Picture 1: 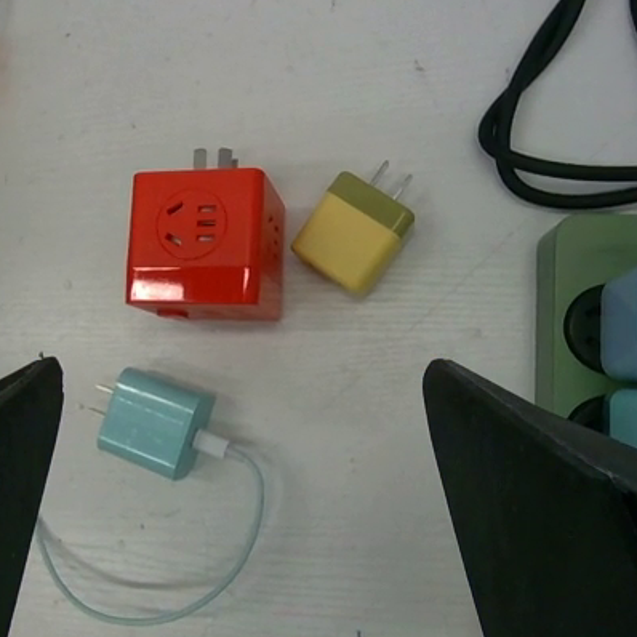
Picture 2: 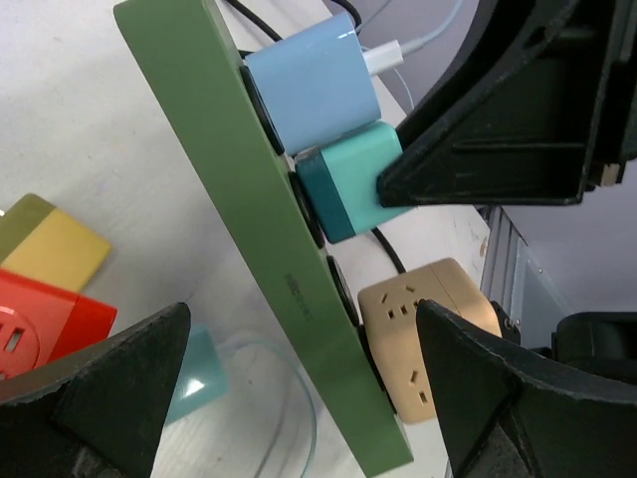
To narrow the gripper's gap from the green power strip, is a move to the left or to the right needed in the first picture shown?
Right
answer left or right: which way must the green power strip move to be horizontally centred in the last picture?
Right
